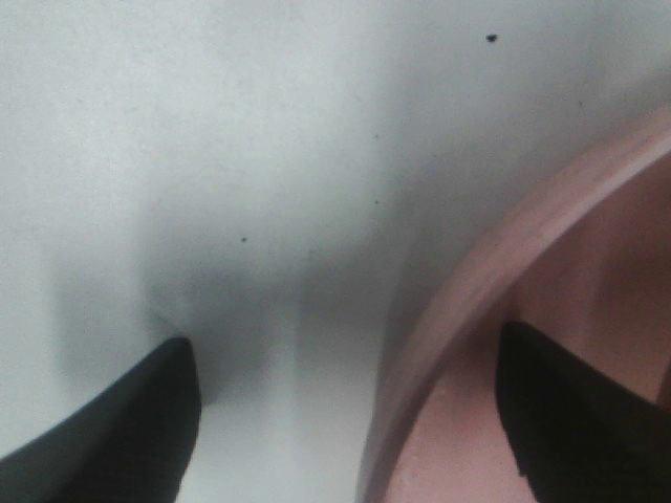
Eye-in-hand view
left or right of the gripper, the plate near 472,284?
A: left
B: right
B
